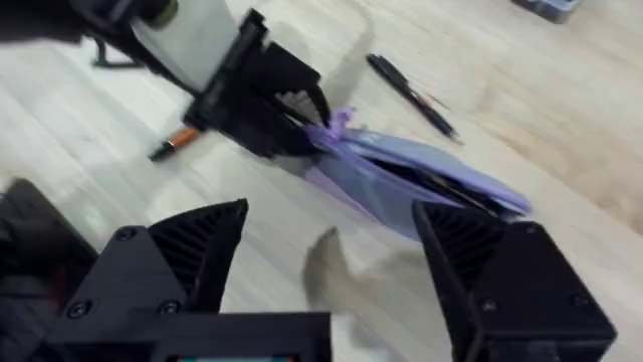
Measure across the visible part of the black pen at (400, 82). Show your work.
True size ~ 13.1 cm
Edges: (370, 54), (457, 136)
Apparent size = sqrt((457 - 370)**2 + (136 - 54)**2) = 120 px
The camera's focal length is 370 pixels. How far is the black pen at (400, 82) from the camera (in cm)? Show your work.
Distance = focal length * true size / apparent size = 370 * 13.1 / 120 = 40.4 cm
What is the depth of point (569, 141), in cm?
36.6
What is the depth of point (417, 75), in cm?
40.6
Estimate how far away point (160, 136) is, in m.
0.452
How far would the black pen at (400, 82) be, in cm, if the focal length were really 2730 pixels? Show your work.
Distance = focal length * true size / apparent size = 2730 * 13.1 / 120 = 298.0 cm
